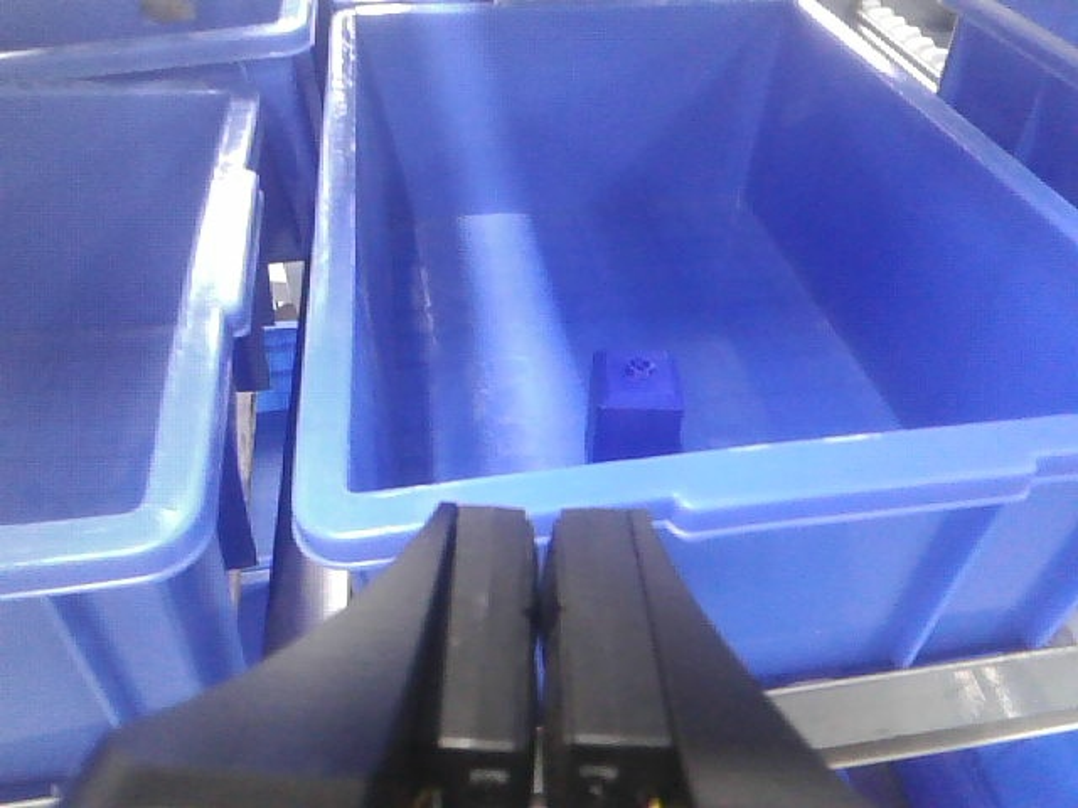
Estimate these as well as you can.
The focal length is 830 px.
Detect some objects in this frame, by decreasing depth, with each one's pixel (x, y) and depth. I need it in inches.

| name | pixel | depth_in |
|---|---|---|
| blue plastic bin | [1011, 69] | 23.7 |
| blue plastic bin | [864, 307] | 21.5 |
| blue plastic bin | [128, 223] | 21.2 |
| small blue box | [635, 398] | 16.8 |

